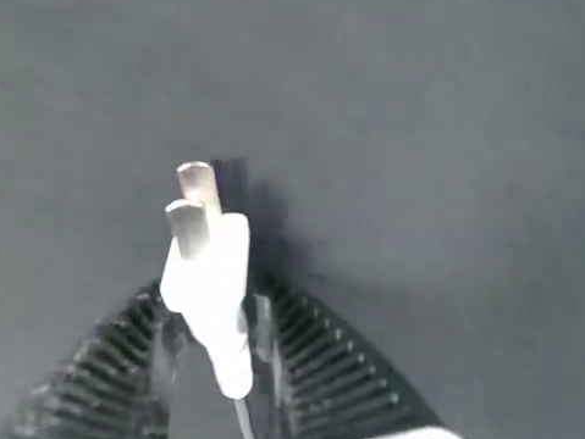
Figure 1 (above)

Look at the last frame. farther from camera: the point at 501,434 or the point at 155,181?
The point at 501,434.

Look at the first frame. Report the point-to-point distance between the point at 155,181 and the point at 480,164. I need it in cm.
6.3 centimetres.

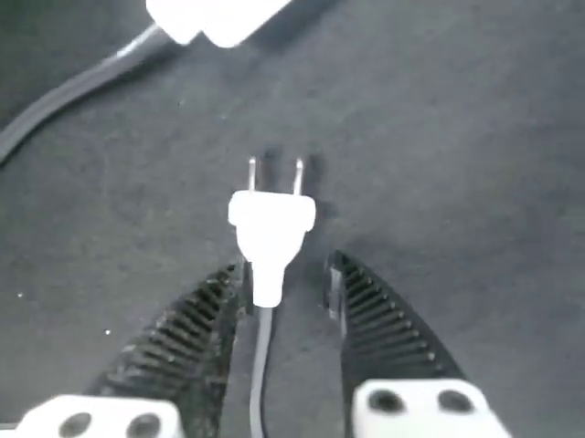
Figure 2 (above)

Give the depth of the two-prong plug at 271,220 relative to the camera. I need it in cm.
12.1 centimetres.

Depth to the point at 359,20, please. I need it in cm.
10.3 centimetres.

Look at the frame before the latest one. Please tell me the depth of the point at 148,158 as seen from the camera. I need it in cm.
10.7 centimetres.

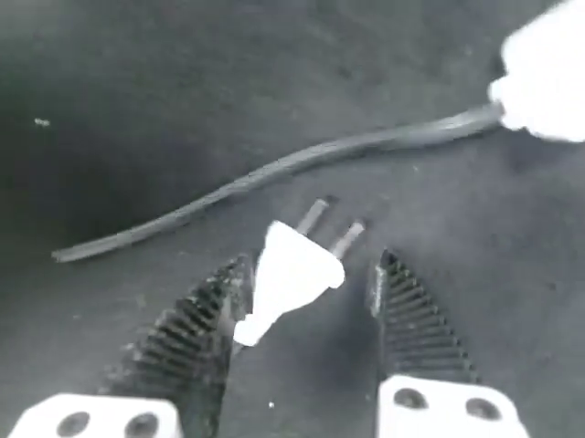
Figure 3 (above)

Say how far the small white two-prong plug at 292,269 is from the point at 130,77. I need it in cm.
7.3 centimetres.

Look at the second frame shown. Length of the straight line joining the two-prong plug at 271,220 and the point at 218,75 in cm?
4.2 centimetres.

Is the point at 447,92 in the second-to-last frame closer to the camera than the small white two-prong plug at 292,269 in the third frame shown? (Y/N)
Y.

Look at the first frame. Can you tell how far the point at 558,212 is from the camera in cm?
11.3 centimetres.

